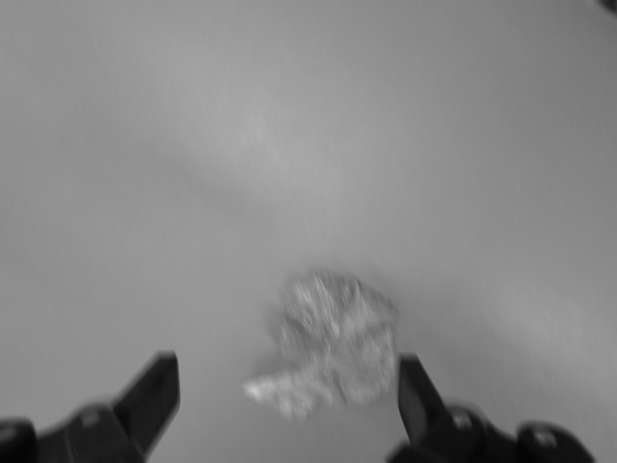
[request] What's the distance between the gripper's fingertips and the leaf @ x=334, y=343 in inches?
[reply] Roughly 8.1 inches.
